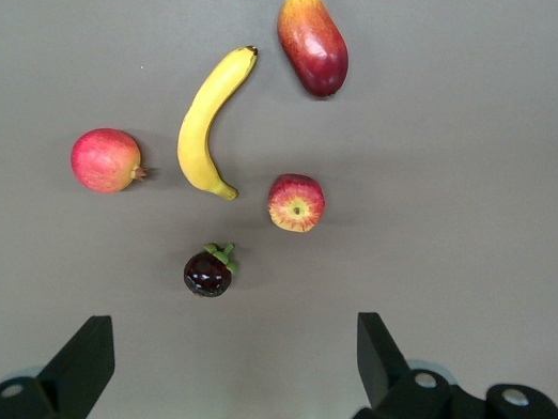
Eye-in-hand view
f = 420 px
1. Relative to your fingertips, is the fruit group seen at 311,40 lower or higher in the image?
Higher
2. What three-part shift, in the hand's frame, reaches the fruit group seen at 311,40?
Right: 6.1cm, up: 17.4cm, forward: 30.1cm
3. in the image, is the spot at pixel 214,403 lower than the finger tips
Yes
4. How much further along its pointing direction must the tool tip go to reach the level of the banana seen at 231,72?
Approximately 32.8cm
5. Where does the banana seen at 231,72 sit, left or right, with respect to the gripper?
Left
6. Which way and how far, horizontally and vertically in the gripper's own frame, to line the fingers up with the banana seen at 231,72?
Left: 2.8cm, up: 14.4cm
